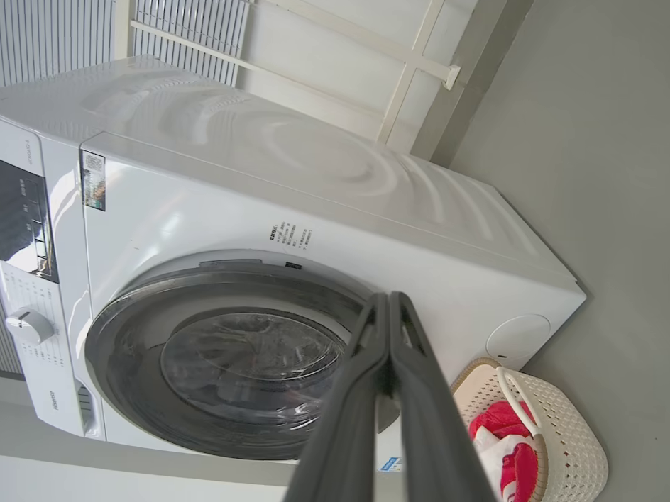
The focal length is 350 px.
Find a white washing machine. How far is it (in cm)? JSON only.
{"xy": [205, 222], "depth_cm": 41.3}
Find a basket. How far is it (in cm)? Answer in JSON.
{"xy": [571, 453], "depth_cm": 42.1}
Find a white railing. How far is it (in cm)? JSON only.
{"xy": [410, 54], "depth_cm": 116.1}
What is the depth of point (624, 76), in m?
0.608
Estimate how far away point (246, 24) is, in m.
1.132
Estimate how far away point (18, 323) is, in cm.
44.2
